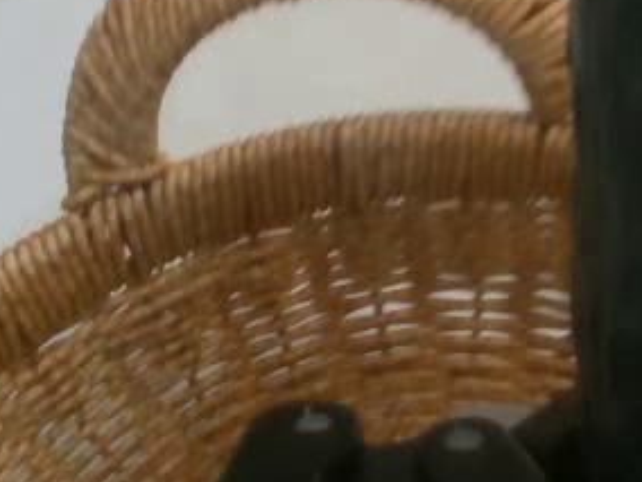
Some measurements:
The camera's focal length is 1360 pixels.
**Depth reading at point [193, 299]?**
29.3 centimeters

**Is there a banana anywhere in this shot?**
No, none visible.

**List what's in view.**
A woven wicker basket with a handle, dark gripper parts at the bottom, a dark vertical shape on the right, and a pale background.

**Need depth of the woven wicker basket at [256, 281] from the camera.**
29.5 centimeters

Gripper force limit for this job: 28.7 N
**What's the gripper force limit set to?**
28.7 N

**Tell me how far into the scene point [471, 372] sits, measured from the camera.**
30.5 centimeters

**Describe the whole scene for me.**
The camera looks closely at the inner wall of a brown wicker basket, with its wrapped rim and arched handle against a pale background. Dark, rounded gripper parts show at the bottom, and a dark vertical shape blocks the right side. The image is somewhat blurry.

